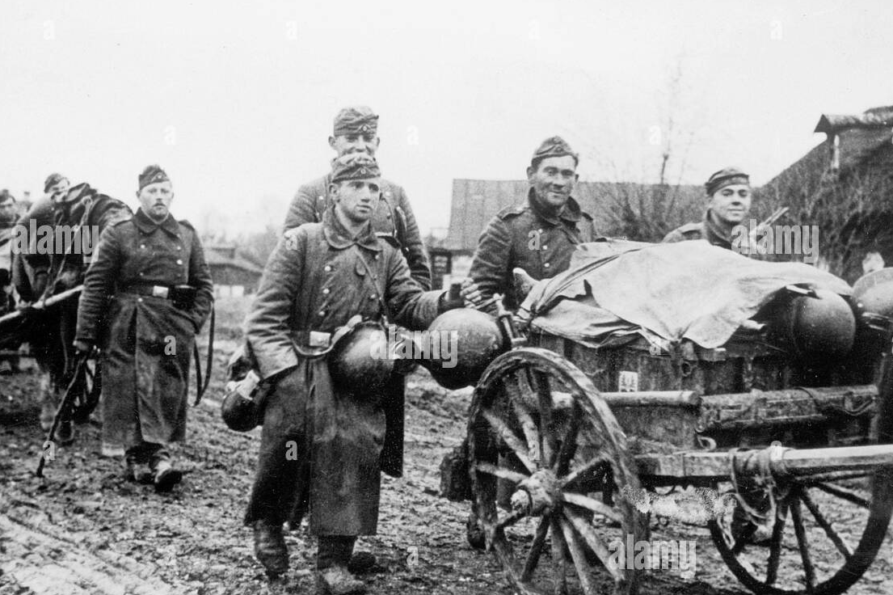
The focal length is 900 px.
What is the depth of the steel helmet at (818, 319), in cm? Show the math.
Endpoints: (822, 289), (822, 357)
Real size ≈ 26.1 cm
Size in pixels = 357 - 289 = 68 px
Depth = focal length · real size / size in pixels = 900 · 26.1 / 68 = 345.4 cm
